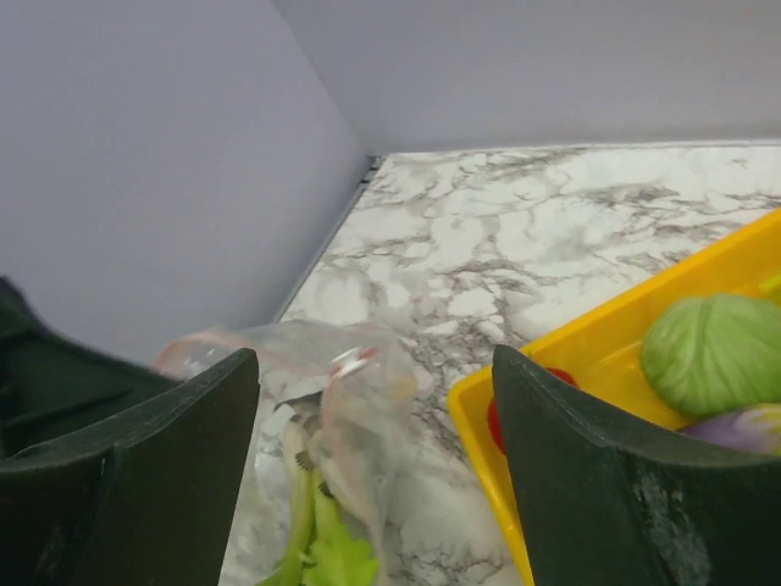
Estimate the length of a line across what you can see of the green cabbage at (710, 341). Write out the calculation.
True size ≈ 8.3 cm
Opposite edges: (710, 297), (710, 415)
Size in pixels = 415 − 297 = 118 px
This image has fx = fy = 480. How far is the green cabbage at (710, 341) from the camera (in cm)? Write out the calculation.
Depth = focal length × true size ÷ size in pixels = 480 × 8.3 ÷ 118 = 33.8 cm
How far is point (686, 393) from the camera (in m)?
0.329
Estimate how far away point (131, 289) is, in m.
0.561
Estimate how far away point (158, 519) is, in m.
0.085
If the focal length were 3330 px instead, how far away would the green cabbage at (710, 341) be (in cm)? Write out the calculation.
Depth = focal length × true size ÷ size in pixels = 3330 × 8.3 ÷ 118 = 234.2 cm
